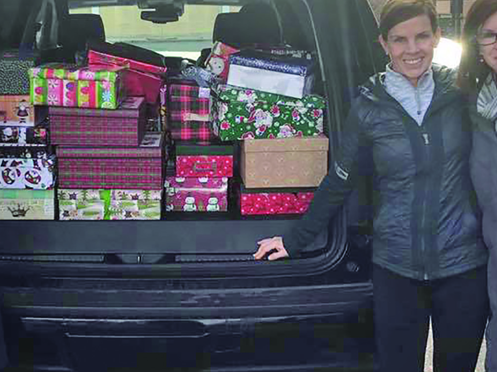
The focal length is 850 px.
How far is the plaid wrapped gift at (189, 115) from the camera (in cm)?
332.0
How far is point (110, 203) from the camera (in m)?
3.105
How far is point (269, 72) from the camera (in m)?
3.201
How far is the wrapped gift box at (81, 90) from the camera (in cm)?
304.9
